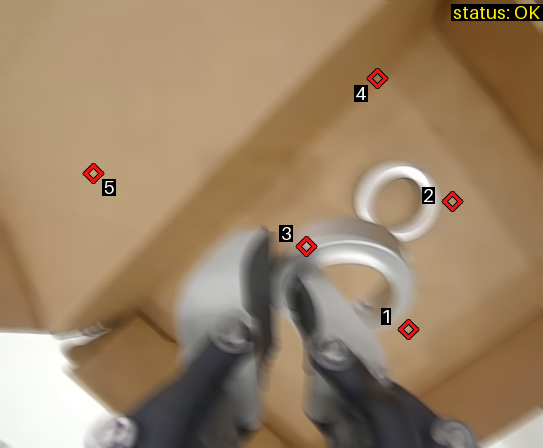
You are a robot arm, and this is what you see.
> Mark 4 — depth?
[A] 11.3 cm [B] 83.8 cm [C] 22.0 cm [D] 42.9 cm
[C]
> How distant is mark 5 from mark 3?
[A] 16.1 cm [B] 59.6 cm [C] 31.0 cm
[A]
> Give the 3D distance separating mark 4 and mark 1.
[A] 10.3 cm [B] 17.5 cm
[B]
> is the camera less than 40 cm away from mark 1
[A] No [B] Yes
[B]
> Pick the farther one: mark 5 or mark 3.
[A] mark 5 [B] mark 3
[A]
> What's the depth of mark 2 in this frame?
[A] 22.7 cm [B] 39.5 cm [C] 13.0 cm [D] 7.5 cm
[A]
